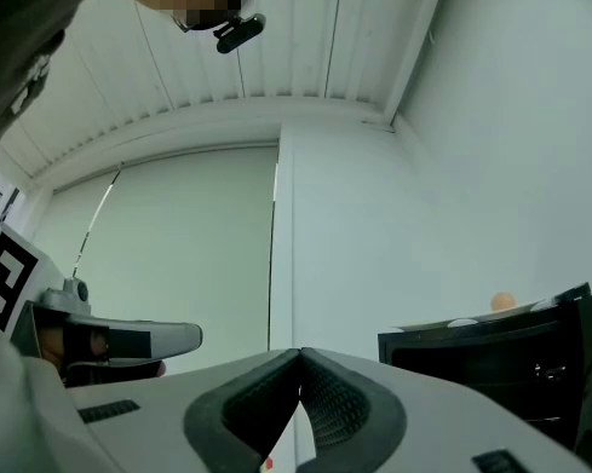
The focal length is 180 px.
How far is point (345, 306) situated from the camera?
738 mm

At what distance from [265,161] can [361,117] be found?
3.143 feet

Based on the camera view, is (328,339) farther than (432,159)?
No

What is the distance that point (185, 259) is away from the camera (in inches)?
41.55

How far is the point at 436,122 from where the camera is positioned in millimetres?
983

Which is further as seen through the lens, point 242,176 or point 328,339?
point 242,176

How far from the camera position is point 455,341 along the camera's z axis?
0.20 m

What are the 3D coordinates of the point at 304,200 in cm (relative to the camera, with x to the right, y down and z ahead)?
(4.7, -20.5, 102.5)

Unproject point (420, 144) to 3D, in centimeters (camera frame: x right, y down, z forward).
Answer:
(91.1, -71.1, 114.2)

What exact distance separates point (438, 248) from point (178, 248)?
159.7 centimetres

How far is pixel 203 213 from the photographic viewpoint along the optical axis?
122.7 cm

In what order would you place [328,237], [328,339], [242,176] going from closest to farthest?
[328,339] → [328,237] → [242,176]

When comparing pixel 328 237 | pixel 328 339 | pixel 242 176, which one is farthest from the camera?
pixel 242 176

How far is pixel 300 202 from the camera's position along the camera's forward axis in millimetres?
1017

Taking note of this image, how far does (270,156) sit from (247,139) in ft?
1.05

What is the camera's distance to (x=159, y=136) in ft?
4.69

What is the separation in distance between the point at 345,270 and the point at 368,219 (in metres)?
0.34

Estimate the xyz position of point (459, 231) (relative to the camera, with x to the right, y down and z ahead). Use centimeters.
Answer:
(92.2, -5.3, 82.4)

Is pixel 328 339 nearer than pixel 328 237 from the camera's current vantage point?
Yes

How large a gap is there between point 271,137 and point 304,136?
0.38 meters

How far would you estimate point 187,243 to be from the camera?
110.8cm

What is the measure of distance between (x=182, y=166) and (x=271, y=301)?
1509 millimetres

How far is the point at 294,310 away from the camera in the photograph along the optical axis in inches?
28.86
